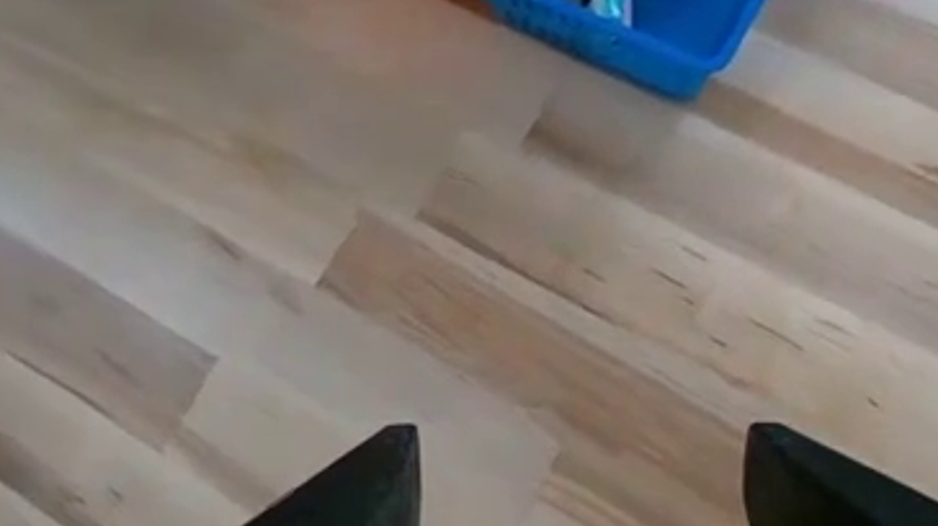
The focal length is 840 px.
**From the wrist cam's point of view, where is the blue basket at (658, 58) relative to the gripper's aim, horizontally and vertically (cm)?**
right: 3.8 cm / up: 3.7 cm

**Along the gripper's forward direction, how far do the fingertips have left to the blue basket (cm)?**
20.3 cm

